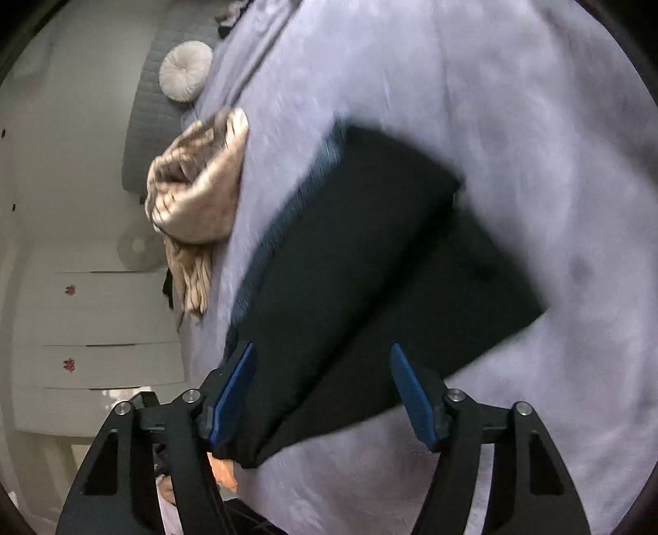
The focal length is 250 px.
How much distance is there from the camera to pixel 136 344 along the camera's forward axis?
5.338ft

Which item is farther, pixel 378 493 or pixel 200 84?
pixel 200 84

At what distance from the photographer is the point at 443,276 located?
12.2cm

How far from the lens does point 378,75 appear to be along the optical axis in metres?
0.138

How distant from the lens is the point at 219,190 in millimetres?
358

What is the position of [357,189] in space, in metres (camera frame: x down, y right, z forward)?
(-0.061, 0.024, 0.162)

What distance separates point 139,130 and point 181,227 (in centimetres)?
143.8

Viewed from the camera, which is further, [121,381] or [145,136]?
[121,381]

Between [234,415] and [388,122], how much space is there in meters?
0.184

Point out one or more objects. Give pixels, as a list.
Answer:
- lavender bedspread (513, 103)

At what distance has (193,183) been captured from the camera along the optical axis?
1.130ft

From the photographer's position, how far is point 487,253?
0.102 metres

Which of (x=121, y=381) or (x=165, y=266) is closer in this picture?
(x=121, y=381)

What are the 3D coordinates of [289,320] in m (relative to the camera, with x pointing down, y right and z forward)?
(0.036, -0.029, 0.217)

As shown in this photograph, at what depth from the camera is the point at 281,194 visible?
0.244 metres

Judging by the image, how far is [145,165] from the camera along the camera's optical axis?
4.417ft

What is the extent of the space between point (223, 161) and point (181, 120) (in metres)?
1.295

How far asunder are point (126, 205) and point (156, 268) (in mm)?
715
